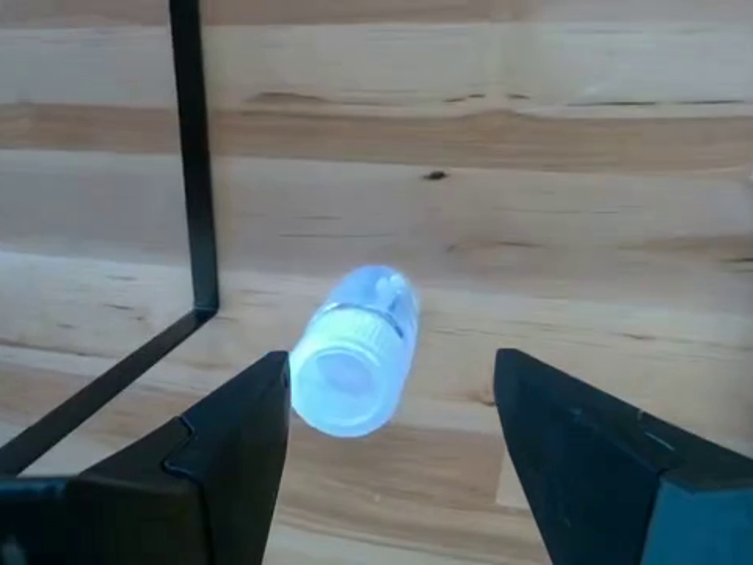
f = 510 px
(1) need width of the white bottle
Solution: 3.2 centimetres
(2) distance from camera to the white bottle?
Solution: 13.1 centimetres
